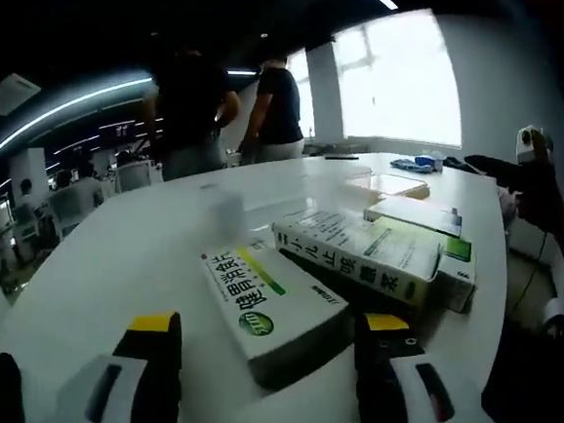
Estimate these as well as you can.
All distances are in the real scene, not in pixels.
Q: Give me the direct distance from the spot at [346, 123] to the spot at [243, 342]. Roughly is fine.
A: 2.9 m
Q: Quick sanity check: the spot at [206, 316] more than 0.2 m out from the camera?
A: no
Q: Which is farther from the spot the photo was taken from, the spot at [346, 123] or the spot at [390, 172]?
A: the spot at [346, 123]
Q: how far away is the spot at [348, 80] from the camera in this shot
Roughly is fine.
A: 2.3 m
